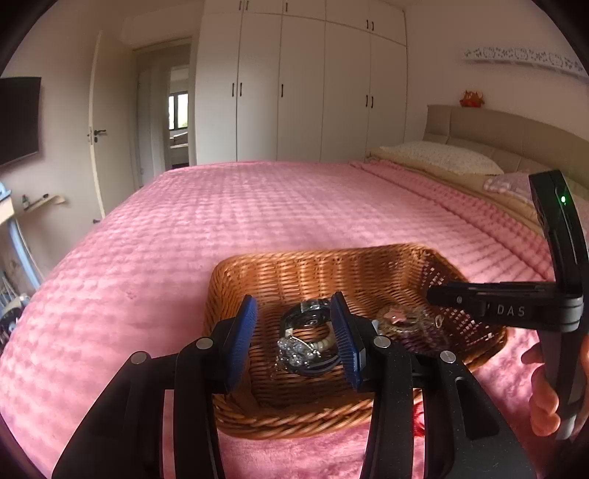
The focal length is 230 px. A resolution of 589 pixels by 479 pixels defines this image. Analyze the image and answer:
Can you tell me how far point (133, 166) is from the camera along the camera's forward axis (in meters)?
2.15

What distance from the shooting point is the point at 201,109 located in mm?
1527

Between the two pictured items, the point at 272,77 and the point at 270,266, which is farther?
the point at 272,77

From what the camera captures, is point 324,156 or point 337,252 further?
point 324,156

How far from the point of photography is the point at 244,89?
5.047 ft

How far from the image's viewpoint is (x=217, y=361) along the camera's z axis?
0.232ft

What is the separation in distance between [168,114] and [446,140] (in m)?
4.03

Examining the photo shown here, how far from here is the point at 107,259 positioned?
1.030 ft

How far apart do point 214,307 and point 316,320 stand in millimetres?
91

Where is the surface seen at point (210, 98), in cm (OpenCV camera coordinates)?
(-69.8, -119.8, 150.2)

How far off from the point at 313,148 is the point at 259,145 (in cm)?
49.1

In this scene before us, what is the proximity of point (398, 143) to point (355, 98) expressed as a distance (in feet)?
2.23

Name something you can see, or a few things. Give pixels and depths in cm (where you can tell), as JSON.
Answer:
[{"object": "wicker basket", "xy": [258, 280], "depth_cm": 25.4}, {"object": "crystal bracelet", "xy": [295, 348]}, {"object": "red cord", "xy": [418, 420]}, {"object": "pink bedspread", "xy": [258, 206], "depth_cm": 55.7}]

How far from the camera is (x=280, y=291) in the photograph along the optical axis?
0.857 ft

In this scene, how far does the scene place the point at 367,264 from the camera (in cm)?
27.6

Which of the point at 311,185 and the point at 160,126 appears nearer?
the point at 311,185

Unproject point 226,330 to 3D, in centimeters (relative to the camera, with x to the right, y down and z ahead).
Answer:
(-2.9, 3.7, 8.9)

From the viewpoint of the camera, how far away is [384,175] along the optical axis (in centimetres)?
103.4
